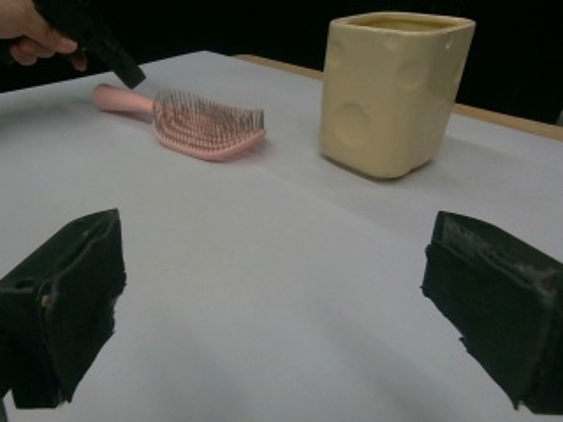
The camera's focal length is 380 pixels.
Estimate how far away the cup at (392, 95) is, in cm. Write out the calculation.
Real size ≈ 9.9 cm
Opposite edges: (322, 89), (455, 101)
Size in the image = √((455 − 322)² + (101 − 89)²) = 134 px
Depth = focal length × real size / size in the image = 380 × 9.9 / 134 = 28.1 cm
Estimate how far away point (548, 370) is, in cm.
6.3
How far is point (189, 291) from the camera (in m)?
0.21
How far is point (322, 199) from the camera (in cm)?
28.4
